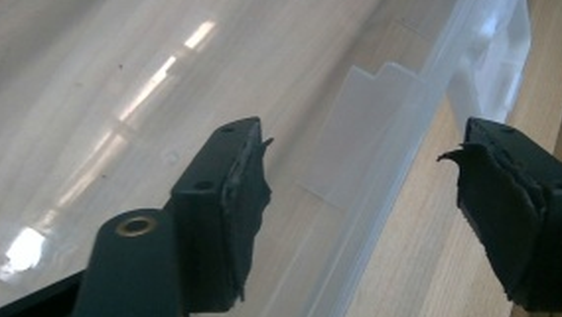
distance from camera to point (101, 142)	19.5 cm.
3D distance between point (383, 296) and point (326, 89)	10.6 cm.
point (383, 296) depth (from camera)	18.5 cm.
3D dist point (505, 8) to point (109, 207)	16.5 cm.
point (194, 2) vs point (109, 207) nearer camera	Point (109, 207).
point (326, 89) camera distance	22.1 cm.
